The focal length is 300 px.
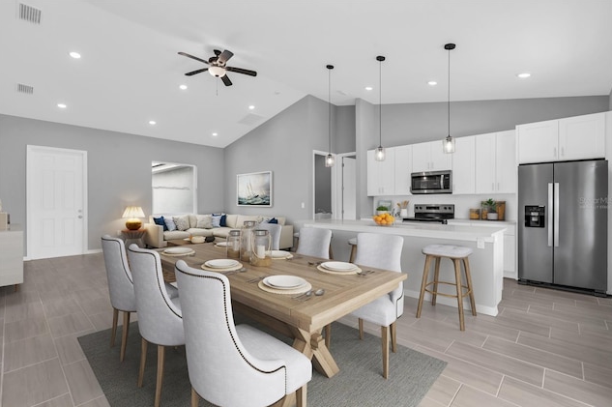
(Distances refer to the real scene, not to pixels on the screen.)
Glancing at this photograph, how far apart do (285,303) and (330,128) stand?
5909mm

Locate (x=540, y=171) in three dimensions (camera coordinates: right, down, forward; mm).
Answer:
(3060, -416, 3905)

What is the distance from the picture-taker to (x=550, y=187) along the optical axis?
3829mm

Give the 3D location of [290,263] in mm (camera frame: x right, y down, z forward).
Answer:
(-116, 449, 2247)

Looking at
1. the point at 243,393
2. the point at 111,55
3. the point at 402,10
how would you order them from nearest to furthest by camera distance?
the point at 243,393 < the point at 402,10 < the point at 111,55

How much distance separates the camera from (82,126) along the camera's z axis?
6216 mm

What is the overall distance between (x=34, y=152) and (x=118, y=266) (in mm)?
5488

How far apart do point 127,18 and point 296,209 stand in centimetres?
428

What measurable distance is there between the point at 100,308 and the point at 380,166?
16.1 feet

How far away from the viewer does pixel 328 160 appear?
4.17 m

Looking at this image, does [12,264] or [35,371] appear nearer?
[35,371]

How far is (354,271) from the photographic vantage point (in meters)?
1.94

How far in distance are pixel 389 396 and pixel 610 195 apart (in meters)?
3.74

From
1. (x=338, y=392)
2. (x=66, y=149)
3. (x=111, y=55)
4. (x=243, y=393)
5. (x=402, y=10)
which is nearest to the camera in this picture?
(x=243, y=393)

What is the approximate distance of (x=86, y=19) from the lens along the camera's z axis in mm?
3555

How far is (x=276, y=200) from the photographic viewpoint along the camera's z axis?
7069mm

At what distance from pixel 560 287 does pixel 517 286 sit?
0.47 metres

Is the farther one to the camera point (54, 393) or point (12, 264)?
point (12, 264)

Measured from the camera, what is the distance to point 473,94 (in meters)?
4.70

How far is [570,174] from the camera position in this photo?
3.68 meters

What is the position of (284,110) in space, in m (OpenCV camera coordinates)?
(-0.49, -2.14, 6.90)

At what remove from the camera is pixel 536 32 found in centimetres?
278

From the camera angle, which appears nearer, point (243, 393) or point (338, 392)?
point (243, 393)
